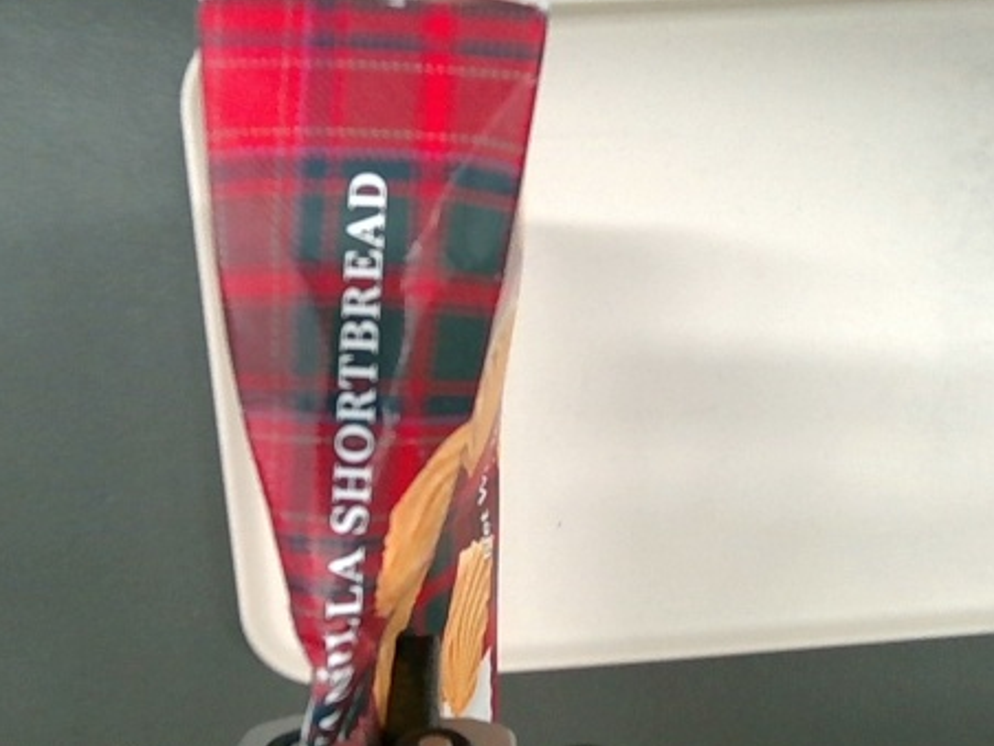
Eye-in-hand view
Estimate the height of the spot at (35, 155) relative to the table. Roughly 0.000 m
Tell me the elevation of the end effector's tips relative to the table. Roughly 0.190 m
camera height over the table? Roughly 0.340 m
